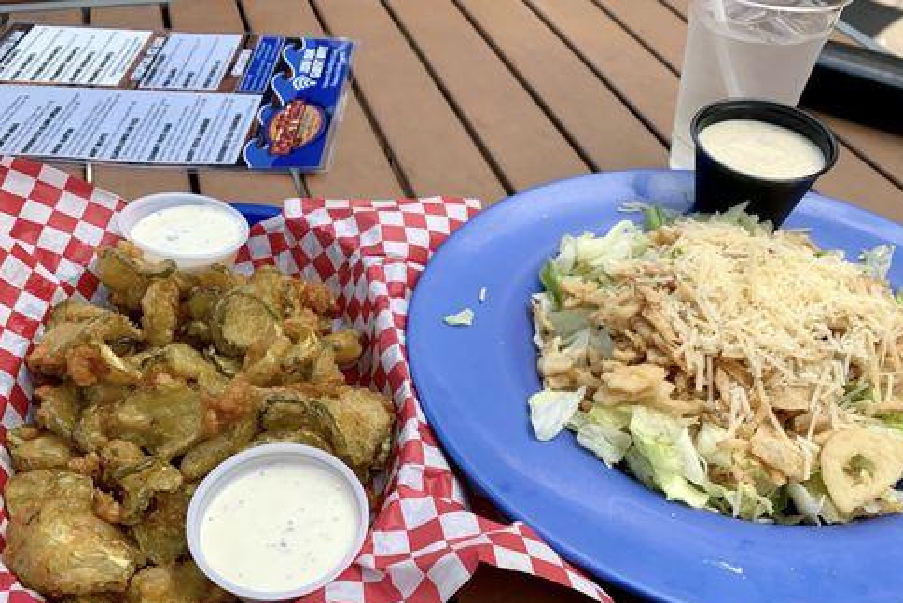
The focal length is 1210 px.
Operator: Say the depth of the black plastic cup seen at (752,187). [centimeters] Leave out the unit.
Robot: 57.9
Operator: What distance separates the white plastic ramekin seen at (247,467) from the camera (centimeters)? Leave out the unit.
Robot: 48.8
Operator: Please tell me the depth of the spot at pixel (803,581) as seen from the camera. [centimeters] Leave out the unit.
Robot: 45.5
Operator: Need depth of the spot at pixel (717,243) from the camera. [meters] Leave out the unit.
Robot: 0.567
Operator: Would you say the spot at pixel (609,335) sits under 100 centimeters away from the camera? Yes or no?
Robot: Yes.
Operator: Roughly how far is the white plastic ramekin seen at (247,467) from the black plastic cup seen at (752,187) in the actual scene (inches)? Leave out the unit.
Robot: 10.8
